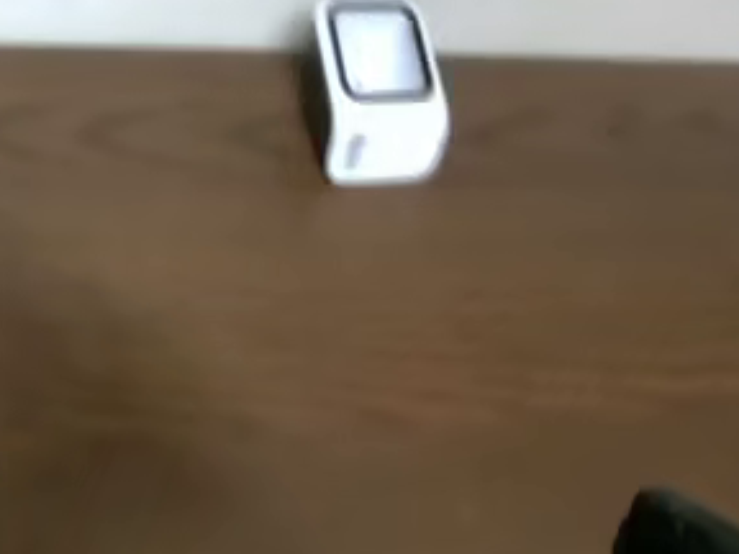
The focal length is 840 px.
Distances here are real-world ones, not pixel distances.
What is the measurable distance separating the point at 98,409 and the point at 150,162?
19.9cm

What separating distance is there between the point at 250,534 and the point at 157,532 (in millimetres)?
50

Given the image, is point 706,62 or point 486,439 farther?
point 706,62

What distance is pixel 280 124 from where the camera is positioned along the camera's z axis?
0.646 meters

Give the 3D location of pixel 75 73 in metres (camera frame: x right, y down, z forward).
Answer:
(-0.230, -0.160, 0.619)

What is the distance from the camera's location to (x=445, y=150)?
26.75 inches

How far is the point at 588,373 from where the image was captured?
1.914 ft

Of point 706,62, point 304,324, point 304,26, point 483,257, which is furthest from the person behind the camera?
point 706,62

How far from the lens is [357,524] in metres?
0.473

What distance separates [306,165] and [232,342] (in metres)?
0.171

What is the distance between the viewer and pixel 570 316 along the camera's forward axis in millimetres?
609

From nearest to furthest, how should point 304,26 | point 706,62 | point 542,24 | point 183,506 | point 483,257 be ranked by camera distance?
1. point 183,506
2. point 483,257
3. point 304,26
4. point 542,24
5. point 706,62

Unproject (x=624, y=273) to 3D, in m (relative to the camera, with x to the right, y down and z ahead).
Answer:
(0.180, -0.004, 0.648)

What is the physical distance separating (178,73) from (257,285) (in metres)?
0.214

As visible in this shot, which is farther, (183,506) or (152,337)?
(152,337)

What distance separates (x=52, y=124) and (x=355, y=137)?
22.1 cm

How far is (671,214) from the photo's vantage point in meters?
0.703

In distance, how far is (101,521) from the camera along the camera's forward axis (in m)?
0.429

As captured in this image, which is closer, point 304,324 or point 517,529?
point 517,529

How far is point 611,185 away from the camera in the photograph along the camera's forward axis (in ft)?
2.317

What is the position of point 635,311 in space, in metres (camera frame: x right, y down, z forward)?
(0.181, 0.023, 0.628)

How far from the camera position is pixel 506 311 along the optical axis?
0.595m

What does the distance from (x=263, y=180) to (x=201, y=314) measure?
5.04 inches
